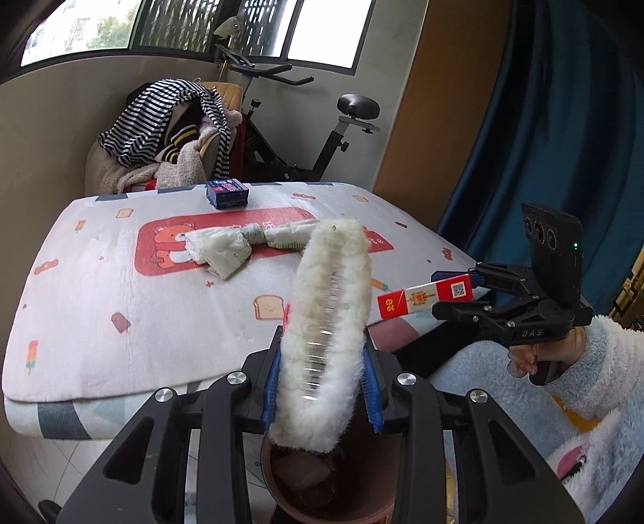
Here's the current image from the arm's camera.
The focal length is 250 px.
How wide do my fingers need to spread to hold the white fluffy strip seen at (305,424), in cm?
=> 3.5
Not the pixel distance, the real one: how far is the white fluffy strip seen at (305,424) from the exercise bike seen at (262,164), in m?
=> 1.321
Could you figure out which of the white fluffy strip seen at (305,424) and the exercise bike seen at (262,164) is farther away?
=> exercise bike
